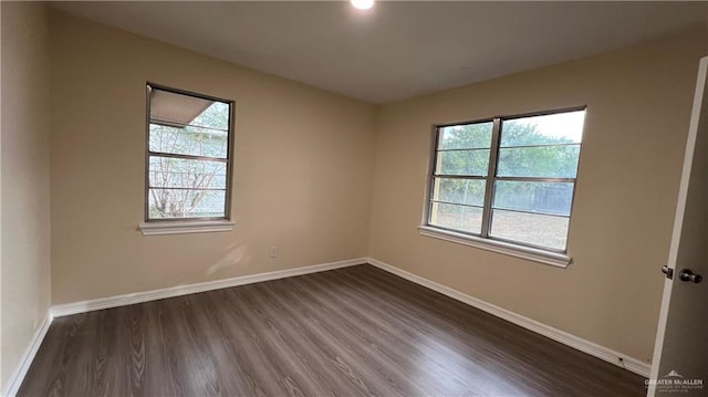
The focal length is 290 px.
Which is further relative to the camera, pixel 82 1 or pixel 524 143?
pixel 524 143

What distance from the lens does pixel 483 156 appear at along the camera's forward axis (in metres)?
3.23

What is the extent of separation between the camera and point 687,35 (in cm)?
197

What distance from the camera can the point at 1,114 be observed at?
1.42 meters

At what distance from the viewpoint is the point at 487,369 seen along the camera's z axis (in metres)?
2.07

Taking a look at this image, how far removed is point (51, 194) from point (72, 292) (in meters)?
0.84

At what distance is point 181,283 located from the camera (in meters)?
2.98

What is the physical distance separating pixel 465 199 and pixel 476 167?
0.39 meters

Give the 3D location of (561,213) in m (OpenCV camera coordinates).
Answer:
(1.85, 0.14, 2.61)

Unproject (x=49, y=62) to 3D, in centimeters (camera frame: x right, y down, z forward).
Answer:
(-228, -102, 220)

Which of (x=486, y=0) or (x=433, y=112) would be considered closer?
(x=486, y=0)

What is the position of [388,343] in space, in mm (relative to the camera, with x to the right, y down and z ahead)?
(279, 1160, 2346)

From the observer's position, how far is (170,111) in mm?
2850

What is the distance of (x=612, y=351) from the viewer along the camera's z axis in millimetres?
2262

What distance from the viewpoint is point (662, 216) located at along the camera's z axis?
6.74 ft

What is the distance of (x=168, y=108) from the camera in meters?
2.84

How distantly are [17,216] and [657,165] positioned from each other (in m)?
4.08

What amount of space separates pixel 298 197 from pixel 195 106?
1.50 meters

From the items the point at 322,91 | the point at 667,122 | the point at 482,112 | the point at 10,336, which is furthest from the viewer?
the point at 322,91

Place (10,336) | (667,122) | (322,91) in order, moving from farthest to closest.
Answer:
1. (322,91)
2. (667,122)
3. (10,336)

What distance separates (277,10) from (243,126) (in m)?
1.42

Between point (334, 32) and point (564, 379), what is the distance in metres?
3.03

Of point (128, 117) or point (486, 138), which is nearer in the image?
point (128, 117)
